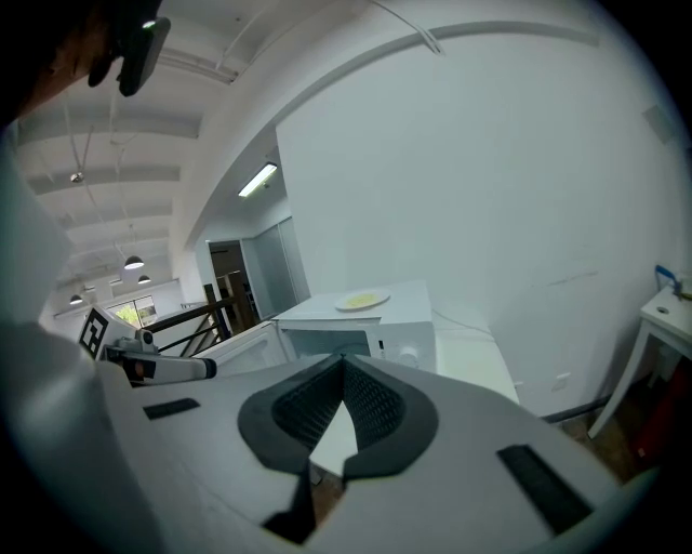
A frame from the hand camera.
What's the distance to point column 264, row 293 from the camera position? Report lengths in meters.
It's roughly 4.611m from the lens.
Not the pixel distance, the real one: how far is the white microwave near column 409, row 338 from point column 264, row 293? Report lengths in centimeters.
I'd say 504.4cm.
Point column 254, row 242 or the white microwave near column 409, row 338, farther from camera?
Farther: point column 254, row 242
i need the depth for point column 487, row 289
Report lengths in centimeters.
The depth is 49.8cm.
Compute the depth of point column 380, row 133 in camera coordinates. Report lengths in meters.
0.554m or so.
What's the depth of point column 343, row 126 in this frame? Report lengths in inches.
About 24.3in.
